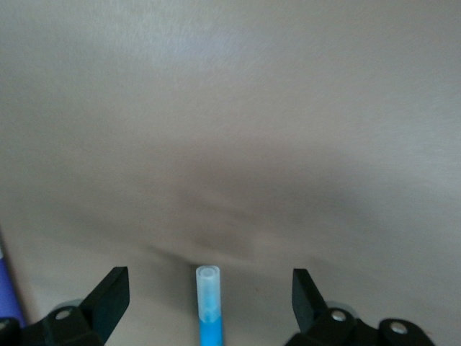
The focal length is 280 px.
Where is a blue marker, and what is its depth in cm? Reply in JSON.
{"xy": [210, 306], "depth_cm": 18.6}
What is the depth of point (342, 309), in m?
0.106
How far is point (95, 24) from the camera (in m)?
0.152
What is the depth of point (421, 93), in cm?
15.7
